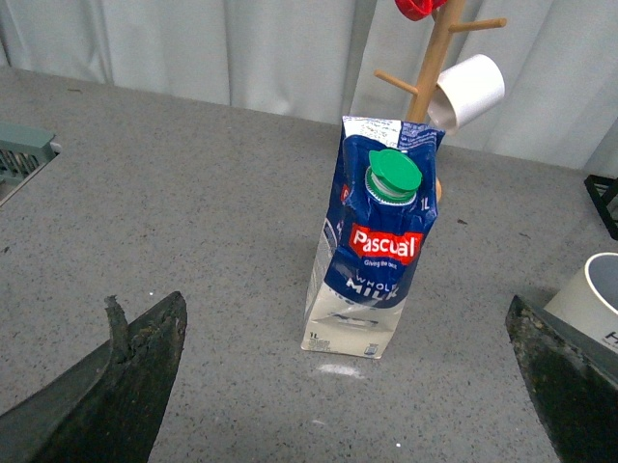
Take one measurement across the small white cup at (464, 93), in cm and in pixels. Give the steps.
Real span ≈ 6.4 cm
Opposite edges: (447, 69), (479, 115)
Apparent span = sqrt((479 - 447)^2 + (115 - 69)^2) = 56 px
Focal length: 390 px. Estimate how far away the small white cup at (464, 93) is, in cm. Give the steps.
Distance = focal length * real span / apparent span = 390 * 6.4 / 56 = 44.6 cm
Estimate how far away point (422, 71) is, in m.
0.419
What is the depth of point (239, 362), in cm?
33.4
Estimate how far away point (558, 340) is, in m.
0.081
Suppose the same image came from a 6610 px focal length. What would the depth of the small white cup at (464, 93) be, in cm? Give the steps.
Distance = focal length * real span / apparent span = 6610 * 6.4 / 56 = 755.4 cm
